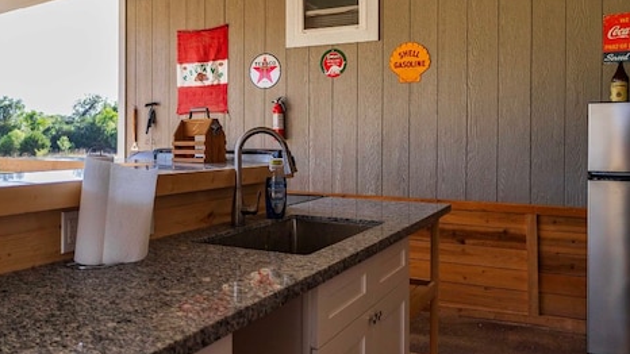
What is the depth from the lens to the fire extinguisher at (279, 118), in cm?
409.0
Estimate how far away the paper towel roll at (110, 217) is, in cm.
136.4
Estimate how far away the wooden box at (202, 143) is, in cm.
243.4
